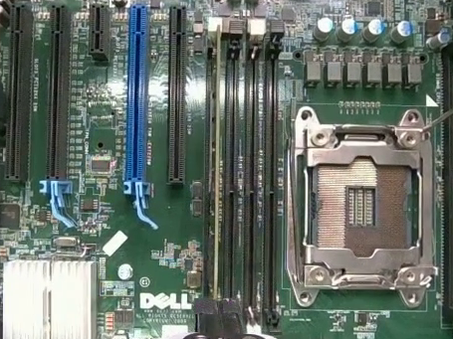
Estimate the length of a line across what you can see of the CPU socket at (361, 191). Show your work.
Physical size ≈ 8.3 cm
Edges: (361, 125), (361, 288)
Apparent size = 288 - 125 = 163 px
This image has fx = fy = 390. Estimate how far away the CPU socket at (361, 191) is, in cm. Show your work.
Depth = focal length * physical size / apparent size = 390 * 8.3 / 163 = 19.9 cm
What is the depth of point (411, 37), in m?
0.206
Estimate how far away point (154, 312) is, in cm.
20.1
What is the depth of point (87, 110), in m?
0.204
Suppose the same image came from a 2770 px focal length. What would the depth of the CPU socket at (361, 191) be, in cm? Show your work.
Depth = focal length * physical size / apparent size = 2770 * 8.3 / 163 = 141.0 cm
